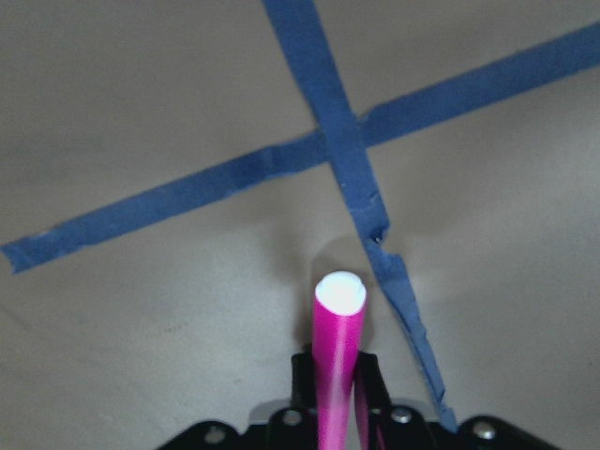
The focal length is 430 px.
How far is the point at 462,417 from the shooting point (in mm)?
186

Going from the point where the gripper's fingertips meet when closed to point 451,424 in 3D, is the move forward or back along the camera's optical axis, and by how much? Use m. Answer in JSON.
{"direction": "forward", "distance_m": 0.028}

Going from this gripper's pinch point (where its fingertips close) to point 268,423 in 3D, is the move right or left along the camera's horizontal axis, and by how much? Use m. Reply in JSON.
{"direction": "left", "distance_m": 0.020}

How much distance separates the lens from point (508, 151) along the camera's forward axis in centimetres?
11.5

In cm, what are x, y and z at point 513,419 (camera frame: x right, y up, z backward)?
(9.1, -8.6, -18.8)

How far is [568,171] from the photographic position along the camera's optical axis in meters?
0.12

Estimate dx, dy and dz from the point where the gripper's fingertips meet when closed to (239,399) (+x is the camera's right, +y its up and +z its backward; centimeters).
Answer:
(-3.7, -1.1, -1.3)

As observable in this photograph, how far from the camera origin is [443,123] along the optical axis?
10.9cm

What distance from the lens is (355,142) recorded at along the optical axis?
0.11 metres

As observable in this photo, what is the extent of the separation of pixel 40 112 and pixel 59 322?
0.07 m

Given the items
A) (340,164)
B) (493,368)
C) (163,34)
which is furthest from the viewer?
(493,368)

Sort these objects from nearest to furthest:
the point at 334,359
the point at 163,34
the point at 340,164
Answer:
the point at 163,34, the point at 340,164, the point at 334,359

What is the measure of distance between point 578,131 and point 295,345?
109 mm

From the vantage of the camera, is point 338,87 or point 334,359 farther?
point 334,359

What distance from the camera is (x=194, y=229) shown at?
0.12 m

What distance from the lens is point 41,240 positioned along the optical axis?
0.411ft

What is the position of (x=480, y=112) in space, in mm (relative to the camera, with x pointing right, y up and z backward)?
(44, 27, -108)

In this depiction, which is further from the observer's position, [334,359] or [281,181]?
[334,359]

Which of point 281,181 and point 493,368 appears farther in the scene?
point 493,368

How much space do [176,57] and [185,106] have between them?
0.01m

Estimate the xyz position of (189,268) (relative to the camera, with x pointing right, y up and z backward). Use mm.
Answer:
(-36, -14, -133)

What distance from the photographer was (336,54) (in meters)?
0.10

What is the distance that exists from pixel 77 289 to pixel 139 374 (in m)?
0.04

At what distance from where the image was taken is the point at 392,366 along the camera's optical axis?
16.4cm

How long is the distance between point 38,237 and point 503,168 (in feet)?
0.43

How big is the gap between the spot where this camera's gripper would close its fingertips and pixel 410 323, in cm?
3.7

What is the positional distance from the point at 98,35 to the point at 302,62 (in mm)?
45
